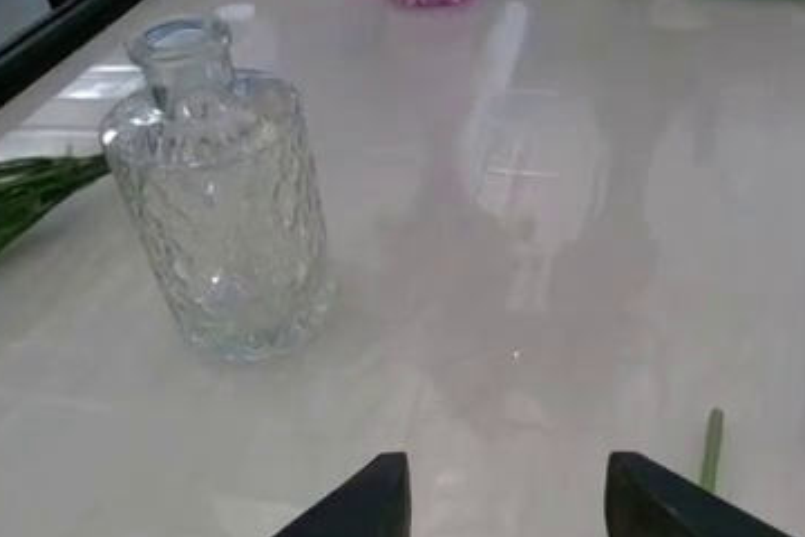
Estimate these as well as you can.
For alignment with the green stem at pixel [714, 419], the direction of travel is right.
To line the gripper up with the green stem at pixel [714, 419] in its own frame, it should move 3.1 inches right and 1.7 inches down.
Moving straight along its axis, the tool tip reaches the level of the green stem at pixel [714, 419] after 4.8 inches.
